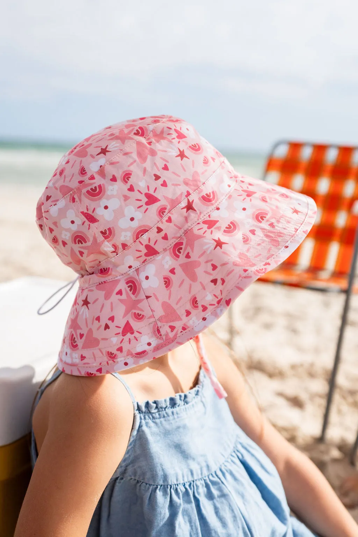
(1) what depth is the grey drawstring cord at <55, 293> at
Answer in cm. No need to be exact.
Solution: 72cm
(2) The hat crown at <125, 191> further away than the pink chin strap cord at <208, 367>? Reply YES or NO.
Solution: NO
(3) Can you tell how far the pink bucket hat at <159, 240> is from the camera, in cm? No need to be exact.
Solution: 62cm
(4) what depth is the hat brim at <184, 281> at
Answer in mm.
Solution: 626mm
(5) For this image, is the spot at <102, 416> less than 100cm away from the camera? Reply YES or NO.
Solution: YES
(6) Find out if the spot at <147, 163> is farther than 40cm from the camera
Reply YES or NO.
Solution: YES
